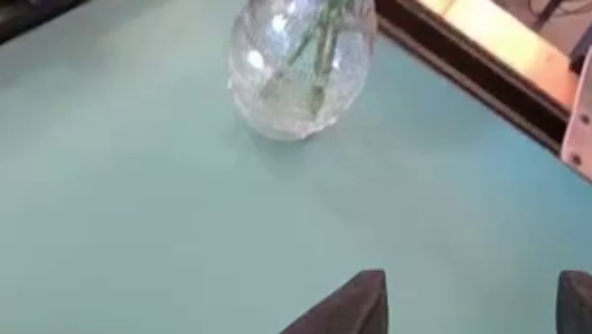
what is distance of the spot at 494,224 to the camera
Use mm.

365mm

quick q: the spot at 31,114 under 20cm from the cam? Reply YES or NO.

NO

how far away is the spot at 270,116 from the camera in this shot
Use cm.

33.9cm

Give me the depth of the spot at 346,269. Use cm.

31.4cm

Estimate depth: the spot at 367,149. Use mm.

370mm

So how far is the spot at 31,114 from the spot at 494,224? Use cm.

24.9cm

